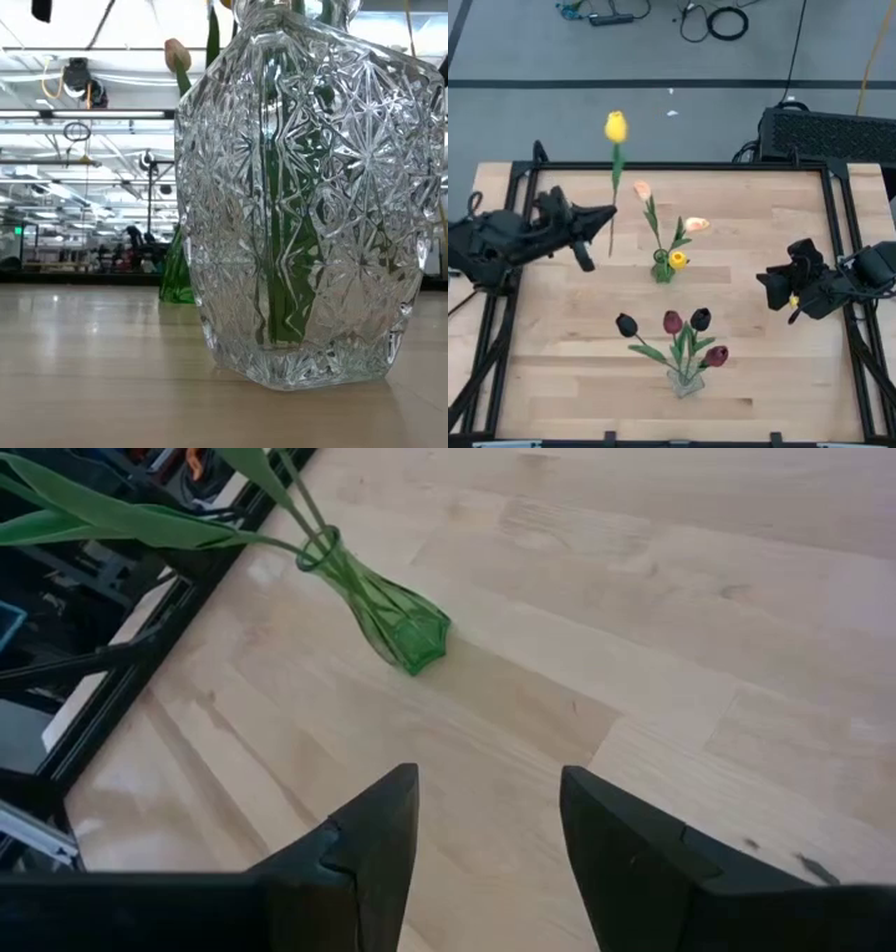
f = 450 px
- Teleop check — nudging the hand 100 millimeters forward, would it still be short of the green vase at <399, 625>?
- yes
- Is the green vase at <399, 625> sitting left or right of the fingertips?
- left
